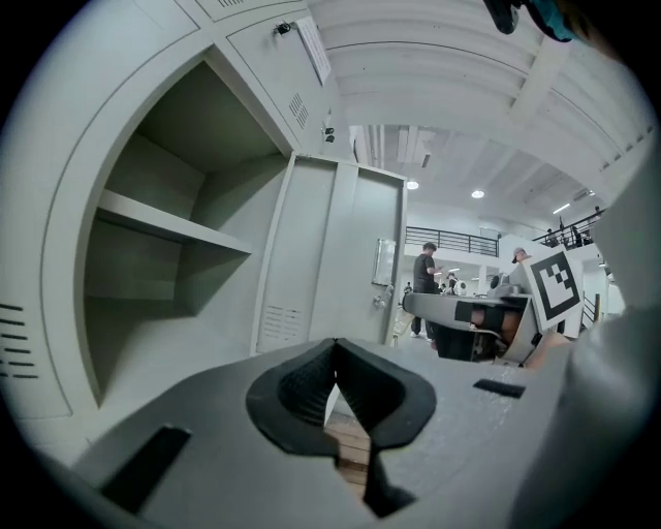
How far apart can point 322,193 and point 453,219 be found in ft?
20.07

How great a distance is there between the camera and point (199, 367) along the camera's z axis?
28.2cm

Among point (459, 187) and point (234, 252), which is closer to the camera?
point (234, 252)

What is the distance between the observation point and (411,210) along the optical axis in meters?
5.10

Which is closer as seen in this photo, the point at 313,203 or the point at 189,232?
the point at 189,232

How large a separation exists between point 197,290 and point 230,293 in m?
0.14

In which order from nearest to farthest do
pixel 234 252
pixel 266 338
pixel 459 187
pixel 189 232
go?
pixel 189 232, pixel 266 338, pixel 234 252, pixel 459 187

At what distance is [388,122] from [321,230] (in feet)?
5.50

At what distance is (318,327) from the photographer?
10.43 inches

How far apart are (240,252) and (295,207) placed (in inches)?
6.08

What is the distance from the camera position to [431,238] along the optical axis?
4793 millimetres

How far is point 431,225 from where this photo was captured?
15.641 feet

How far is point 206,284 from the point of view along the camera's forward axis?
0.33 metres

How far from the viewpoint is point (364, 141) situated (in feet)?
12.08

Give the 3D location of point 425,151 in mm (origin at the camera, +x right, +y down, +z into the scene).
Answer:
(2730, -3270, 3588)

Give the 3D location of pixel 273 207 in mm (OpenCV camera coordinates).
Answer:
(-121, -116, 302)

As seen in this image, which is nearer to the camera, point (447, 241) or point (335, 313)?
point (335, 313)

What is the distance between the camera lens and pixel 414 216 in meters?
4.99

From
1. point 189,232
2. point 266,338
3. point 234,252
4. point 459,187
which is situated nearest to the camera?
point 189,232

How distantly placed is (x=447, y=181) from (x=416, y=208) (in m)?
1.41

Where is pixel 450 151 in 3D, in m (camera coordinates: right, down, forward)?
(3.338, -3.133, 3.175)

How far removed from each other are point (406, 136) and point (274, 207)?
520.8 cm

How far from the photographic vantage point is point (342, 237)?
0.29 m
